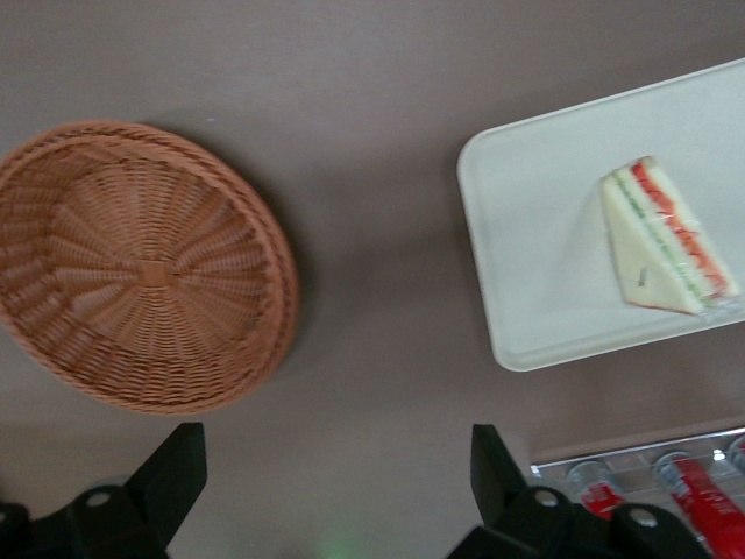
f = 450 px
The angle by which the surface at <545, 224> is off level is 0°.
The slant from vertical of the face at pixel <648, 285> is 5°.
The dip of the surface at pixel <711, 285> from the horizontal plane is 32°.
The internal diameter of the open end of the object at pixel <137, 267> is 10.5 in.
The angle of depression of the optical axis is 67°.
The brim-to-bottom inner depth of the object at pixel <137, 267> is 2.0 in.
